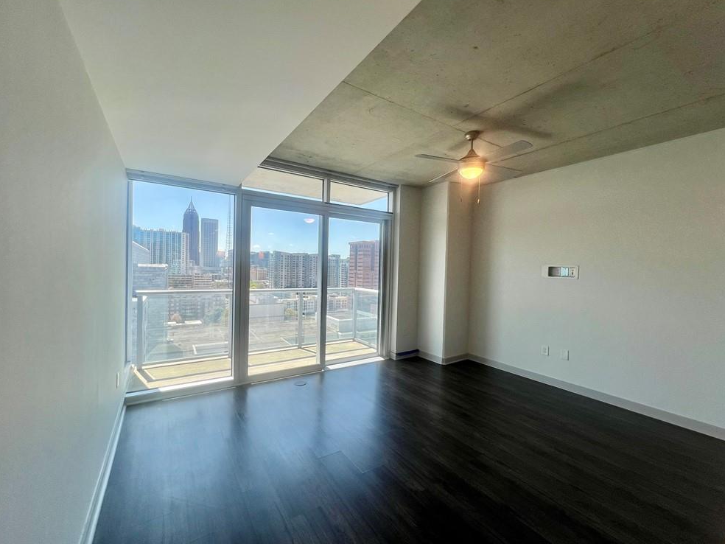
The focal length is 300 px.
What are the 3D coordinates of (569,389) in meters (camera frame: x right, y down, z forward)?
(2.49, 1.41, 3.57)

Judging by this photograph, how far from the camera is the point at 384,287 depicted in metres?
4.71

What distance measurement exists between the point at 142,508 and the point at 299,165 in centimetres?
346

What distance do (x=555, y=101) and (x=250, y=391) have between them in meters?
3.95

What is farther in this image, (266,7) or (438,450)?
(438,450)

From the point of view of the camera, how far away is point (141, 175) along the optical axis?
298 centimetres

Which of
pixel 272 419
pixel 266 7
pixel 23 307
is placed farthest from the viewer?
pixel 272 419

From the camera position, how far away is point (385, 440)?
2460 millimetres

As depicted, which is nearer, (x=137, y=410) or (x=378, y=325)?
(x=137, y=410)

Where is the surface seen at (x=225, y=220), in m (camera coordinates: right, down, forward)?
(-1.59, -0.60, 3.44)

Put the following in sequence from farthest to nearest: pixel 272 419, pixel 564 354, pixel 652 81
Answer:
pixel 564 354
pixel 272 419
pixel 652 81

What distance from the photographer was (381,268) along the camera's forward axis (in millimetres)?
4676

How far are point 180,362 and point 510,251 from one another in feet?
14.6

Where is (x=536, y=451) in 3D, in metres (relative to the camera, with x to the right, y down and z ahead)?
(1.38, 1.43, 2.37)

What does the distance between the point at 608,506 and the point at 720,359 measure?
193 centimetres

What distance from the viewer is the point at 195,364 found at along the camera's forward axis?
3452 mm

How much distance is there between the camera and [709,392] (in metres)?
2.65

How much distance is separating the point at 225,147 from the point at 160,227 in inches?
57.3

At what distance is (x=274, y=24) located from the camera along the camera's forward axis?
44.9 inches

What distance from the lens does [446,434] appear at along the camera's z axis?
8.42 feet

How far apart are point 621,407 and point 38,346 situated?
457cm

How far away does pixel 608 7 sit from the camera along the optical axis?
1.45 m

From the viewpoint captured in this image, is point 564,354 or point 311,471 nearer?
point 311,471
